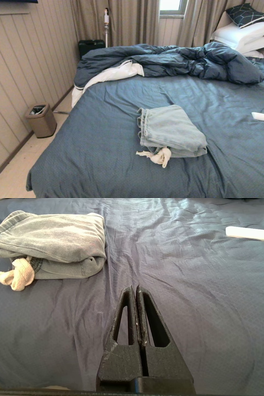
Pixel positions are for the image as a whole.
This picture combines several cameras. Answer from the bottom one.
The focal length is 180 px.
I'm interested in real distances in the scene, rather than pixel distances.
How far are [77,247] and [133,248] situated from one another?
0.16 m

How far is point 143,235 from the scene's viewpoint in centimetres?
50.9

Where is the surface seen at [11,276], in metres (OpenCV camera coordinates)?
(-0.256, -0.043, 0.355)

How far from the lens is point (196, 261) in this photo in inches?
16.82

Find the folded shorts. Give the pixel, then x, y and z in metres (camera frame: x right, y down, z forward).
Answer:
(52,241), at (-0.167, -0.115, 0.358)

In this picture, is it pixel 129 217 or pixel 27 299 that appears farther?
pixel 129 217

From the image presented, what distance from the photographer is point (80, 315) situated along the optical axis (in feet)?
1.12

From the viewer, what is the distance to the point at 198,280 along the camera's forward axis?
395 millimetres

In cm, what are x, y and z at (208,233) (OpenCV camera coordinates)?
(21.2, -17.7, 51.0)

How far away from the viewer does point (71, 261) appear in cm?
36.6

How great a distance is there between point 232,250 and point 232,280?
0.349 ft

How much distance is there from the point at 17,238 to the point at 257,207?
0.75 metres

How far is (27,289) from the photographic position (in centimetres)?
37.9

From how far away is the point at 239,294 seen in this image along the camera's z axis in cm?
37.4

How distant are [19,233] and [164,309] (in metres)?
0.36

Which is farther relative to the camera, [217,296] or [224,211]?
[224,211]

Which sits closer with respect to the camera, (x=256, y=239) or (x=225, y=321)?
(x=225, y=321)

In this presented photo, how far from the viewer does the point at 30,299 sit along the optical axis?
1.188ft
